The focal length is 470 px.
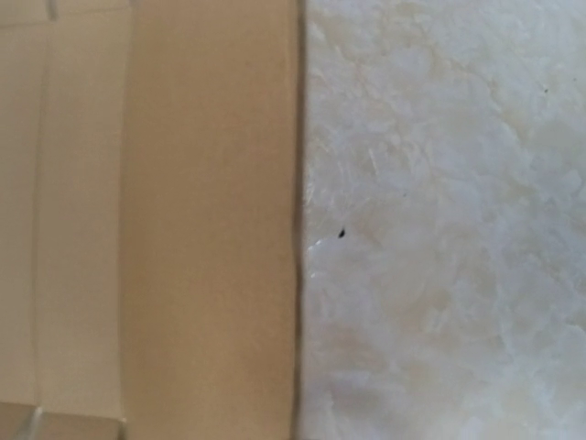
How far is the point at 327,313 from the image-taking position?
27.9 cm

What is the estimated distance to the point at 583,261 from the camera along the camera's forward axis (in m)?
0.29

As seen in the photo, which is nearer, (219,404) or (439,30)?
(219,404)

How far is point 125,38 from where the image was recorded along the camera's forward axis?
29.8 centimetres

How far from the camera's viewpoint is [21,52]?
0.29 m

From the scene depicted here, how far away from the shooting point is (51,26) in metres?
0.29

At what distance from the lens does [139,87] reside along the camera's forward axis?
295 millimetres

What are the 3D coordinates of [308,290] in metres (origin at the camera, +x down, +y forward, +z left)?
(0.042, 0.281, -0.012)

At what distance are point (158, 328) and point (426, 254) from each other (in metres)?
0.17

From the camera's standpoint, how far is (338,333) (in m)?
0.28

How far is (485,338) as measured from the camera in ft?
0.92

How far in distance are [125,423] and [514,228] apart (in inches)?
10.95

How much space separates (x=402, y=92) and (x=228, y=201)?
135 millimetres

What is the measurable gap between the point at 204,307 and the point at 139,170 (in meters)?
0.10

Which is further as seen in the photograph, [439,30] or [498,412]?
[439,30]

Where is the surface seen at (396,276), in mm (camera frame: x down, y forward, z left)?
(34, 283, -66)

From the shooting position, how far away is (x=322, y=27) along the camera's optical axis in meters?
0.30

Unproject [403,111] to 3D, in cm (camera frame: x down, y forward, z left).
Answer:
(-7.2, 29.8, -7.5)

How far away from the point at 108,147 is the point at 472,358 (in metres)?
0.27

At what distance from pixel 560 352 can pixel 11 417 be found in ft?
1.18
